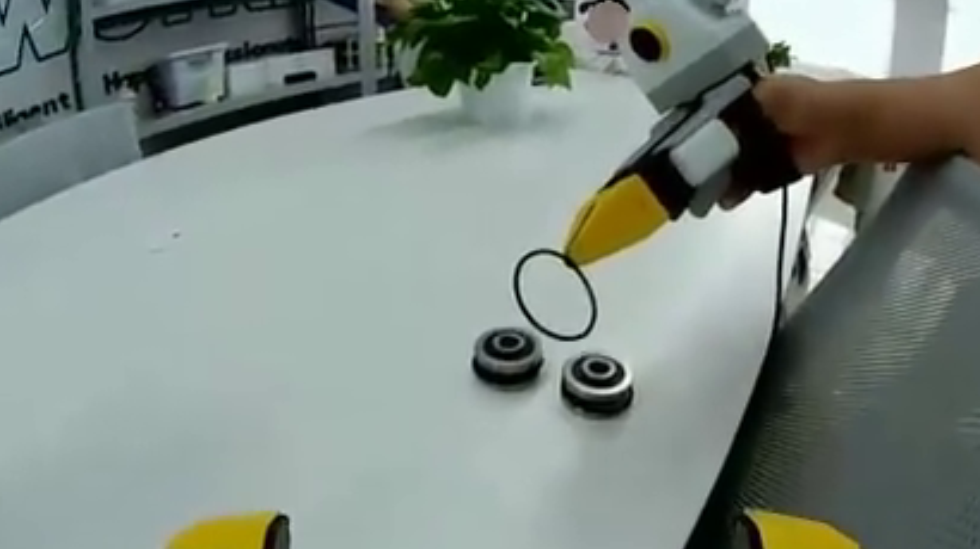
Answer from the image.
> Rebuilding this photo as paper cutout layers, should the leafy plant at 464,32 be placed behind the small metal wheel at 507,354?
yes
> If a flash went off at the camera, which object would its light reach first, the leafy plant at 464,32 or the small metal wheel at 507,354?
the small metal wheel
